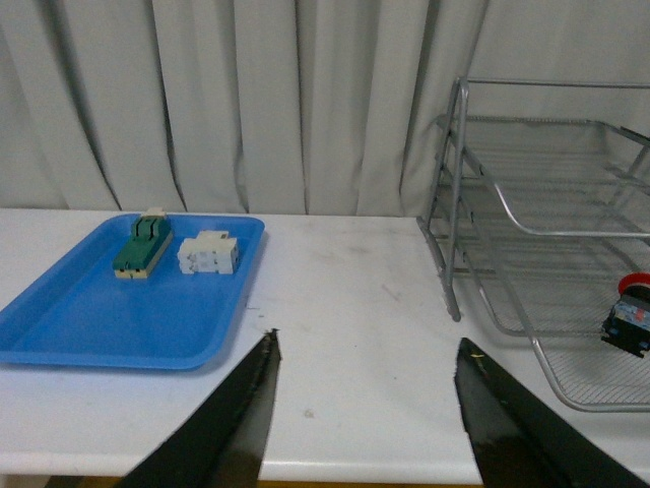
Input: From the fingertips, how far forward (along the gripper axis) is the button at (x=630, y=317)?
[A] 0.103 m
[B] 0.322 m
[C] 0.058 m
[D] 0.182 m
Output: D
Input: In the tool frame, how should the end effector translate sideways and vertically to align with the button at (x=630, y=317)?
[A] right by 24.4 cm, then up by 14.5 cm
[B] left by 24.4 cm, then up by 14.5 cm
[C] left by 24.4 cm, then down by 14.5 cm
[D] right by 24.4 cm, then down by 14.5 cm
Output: D
